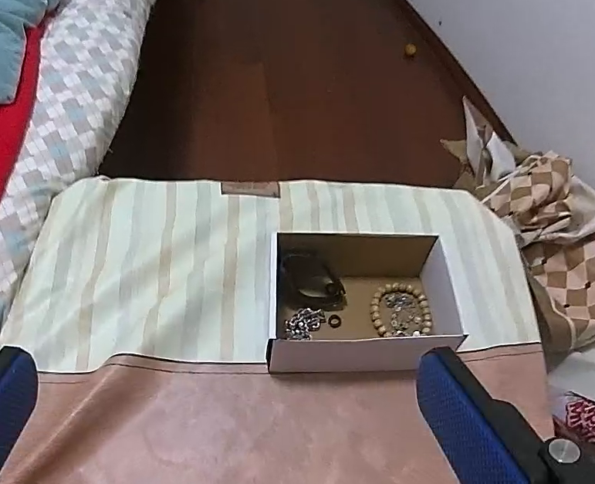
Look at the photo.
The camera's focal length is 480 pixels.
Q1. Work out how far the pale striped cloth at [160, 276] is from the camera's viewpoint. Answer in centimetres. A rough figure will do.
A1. 50 cm

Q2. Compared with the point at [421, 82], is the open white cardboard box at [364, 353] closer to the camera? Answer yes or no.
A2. Yes

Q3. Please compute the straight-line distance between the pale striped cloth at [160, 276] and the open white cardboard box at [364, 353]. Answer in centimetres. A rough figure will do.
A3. 23 cm

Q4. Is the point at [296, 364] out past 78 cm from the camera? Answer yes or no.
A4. No

